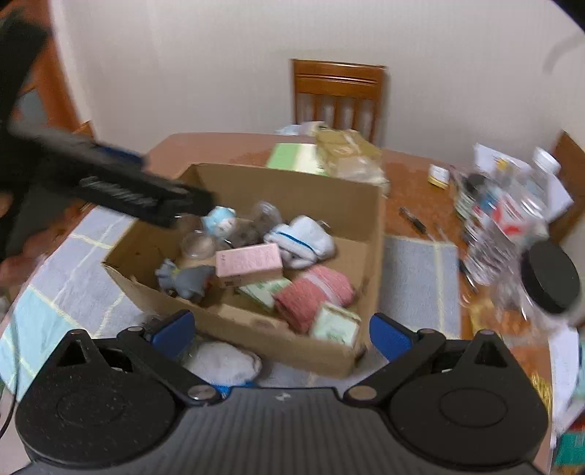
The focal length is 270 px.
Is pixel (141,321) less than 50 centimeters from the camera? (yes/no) Yes
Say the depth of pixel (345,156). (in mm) I'd estimate 420 millimeters.
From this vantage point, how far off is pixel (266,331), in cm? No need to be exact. That's 21 centimeters.
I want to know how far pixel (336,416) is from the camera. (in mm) Its depth is about 48 millimeters.
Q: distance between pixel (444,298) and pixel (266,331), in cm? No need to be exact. 26 centimeters
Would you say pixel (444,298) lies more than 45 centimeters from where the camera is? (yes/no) No
